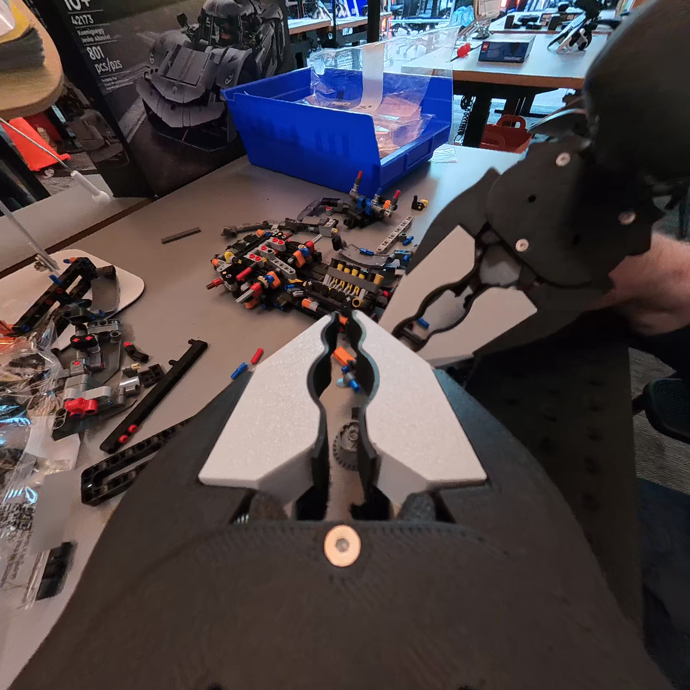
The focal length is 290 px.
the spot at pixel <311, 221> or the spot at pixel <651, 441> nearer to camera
spot at pixel <311, 221>
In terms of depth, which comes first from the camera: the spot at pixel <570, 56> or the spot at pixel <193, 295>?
spot at pixel <193, 295>
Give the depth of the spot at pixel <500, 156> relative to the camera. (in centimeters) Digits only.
50.3
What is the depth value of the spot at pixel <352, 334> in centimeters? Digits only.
12.4
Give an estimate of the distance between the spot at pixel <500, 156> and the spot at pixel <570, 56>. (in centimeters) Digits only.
146.8
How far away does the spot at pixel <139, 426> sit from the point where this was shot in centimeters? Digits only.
21.3
